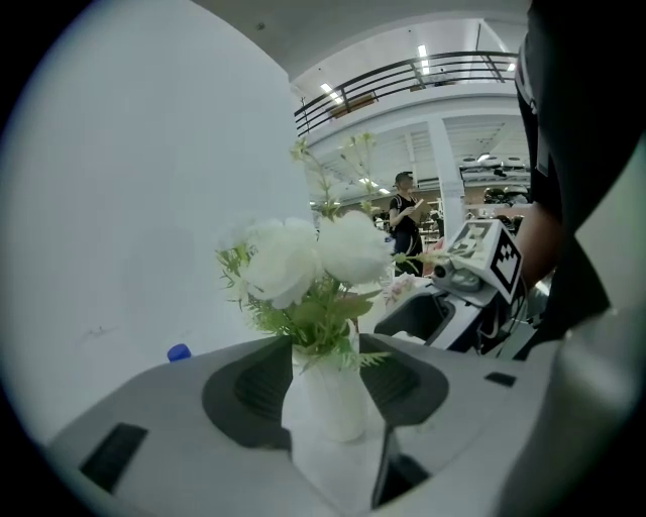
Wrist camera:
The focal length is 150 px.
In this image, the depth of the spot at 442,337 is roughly 11.5 cm.
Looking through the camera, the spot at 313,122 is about 247.6 cm away.
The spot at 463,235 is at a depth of 15.6 cm.
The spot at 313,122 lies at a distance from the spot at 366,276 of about 370.8 cm.
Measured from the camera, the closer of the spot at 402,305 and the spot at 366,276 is the spot at 366,276.
